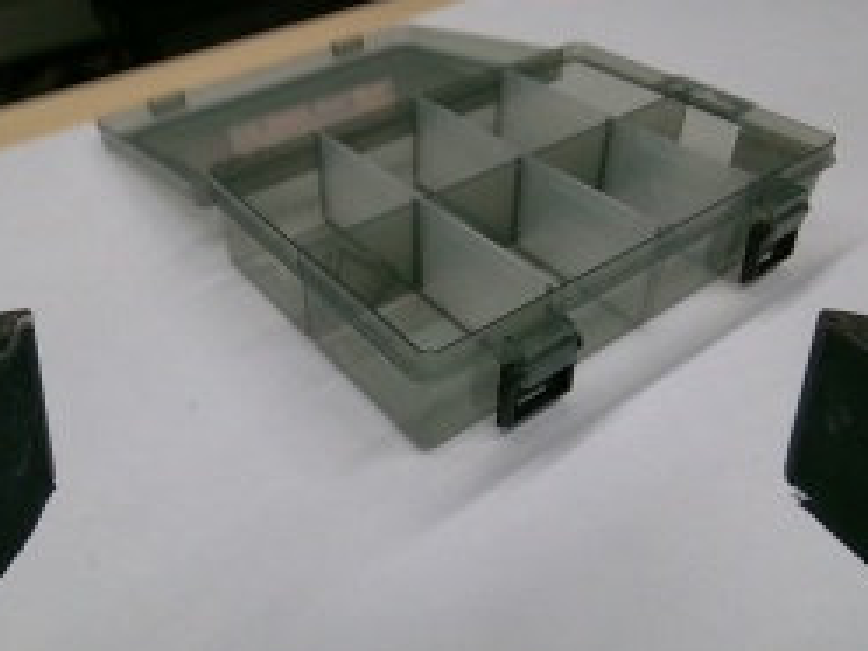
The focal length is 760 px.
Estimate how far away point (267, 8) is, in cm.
119.8
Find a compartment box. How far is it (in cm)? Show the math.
Location: (484, 194)
Endpoints: (258, 285), (797, 122)
Apparent size = sqrt((797 - 258)^2 + (285 - 122)^2) = 563 px
True size ≈ 21.8 cm
Distance = focal length * true size / apparent size = 760 * 21.8 / 563 = 29.4 cm
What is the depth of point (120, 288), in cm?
29.5
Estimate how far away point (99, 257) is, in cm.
31.2
